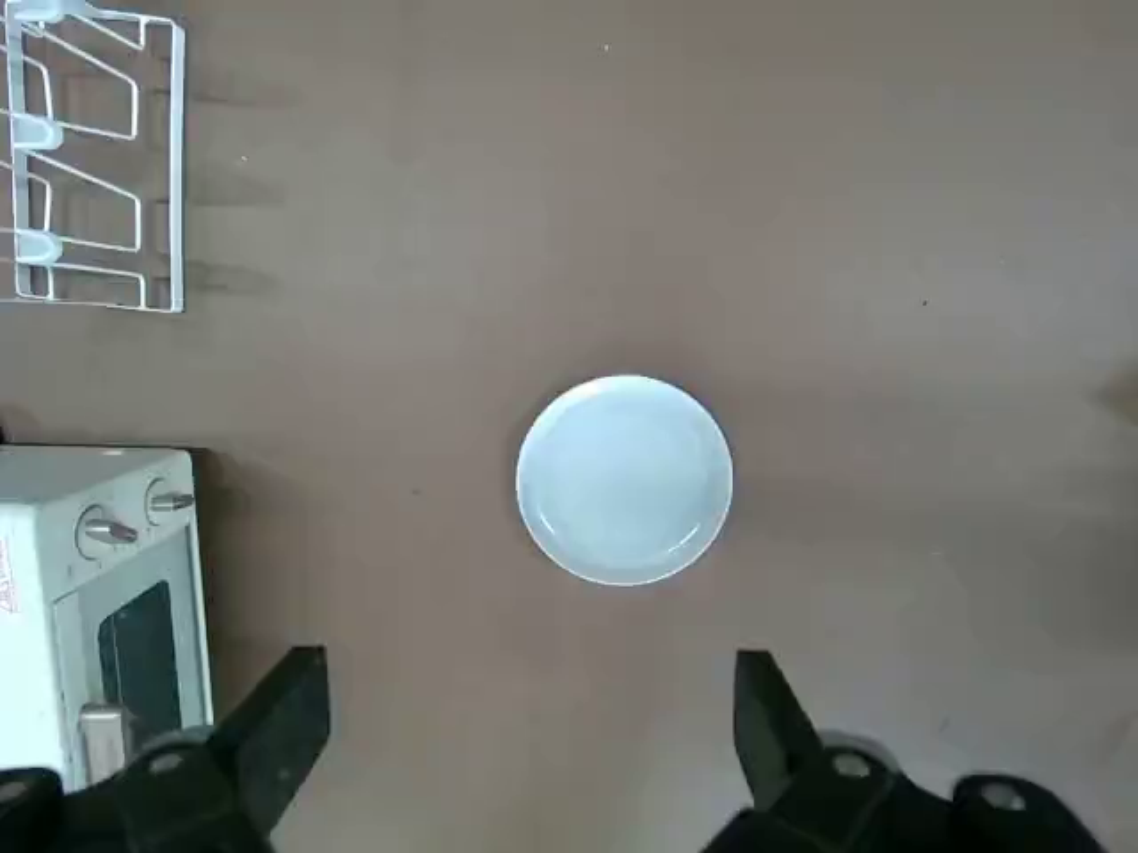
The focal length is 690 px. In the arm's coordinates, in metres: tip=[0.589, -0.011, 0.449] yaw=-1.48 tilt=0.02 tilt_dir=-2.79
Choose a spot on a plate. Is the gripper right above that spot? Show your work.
Plate: pixel (623, 461)
Going straight down, the gripper lands at: (568, 420)
Offset right in the image ≈ 0.047 m
Offset up in the image ≈ -0.035 m
Image right, in the arm's axes = (cos(yaw), sin(yaw)) = (cos(-1.48), sin(-1.48)) = (0.091, -0.996)
Image up, in the arm's axes = (-sin(yaw), cos(yaw)) = (0.996, 0.091)
Move = offset right * image right + offset up * image up = 0.047 * (0.091, -0.996) + (-0.035) * (0.996, 0.091) = (-0.031, -0.050) m
New position = tip + move = (0.589, -0.011) + (-0.031, -0.050) = (0.558, -0.061) m
Distance to move = sqrt((-0.031)^2 + (-0.050)^2) = 0.059 m
Lined up (within 0.02 m)? 0.059 >= 0.02, so no
